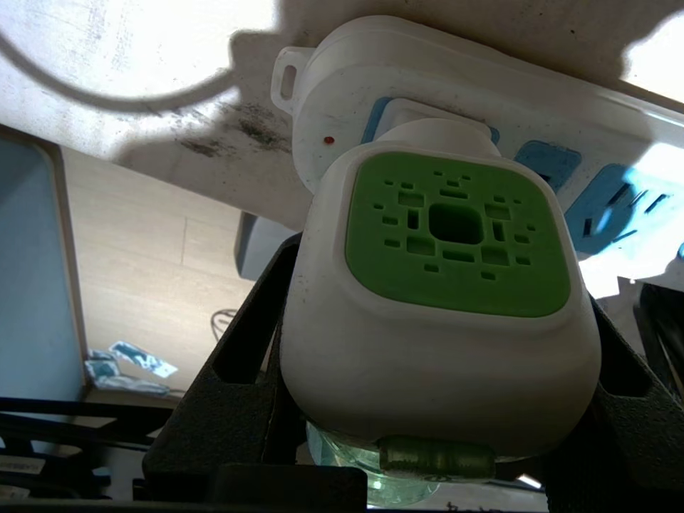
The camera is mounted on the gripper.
| the power strip at x=639, y=135 to the point at x=665, y=259 dist (m) | 0.057 |
| front-most of the power strip at x=639, y=135, the point at x=528, y=194 | point at x=528, y=194 |
| est. distance the point at x=434, y=473 to the point at x=528, y=194 (m) | 0.054 |
| the point at x=502, y=452 distance from lens (m) | 0.075 |
